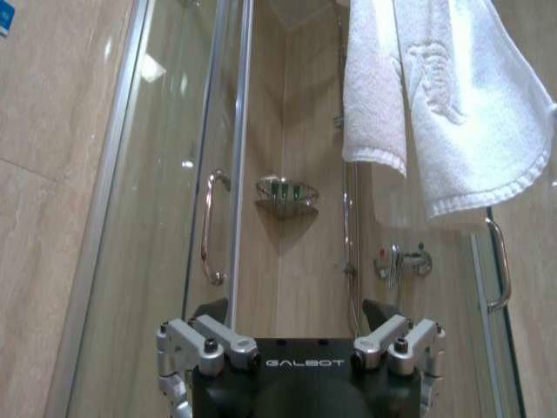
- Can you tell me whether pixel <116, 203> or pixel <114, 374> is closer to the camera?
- It looks like pixel <114, 374> is nearer.
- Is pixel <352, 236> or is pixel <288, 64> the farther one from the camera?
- Pixel <288, 64>, by depth.
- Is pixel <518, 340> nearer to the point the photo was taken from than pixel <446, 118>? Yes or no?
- No
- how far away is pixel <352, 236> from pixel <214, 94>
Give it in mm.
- Somewhere around 767 mm.
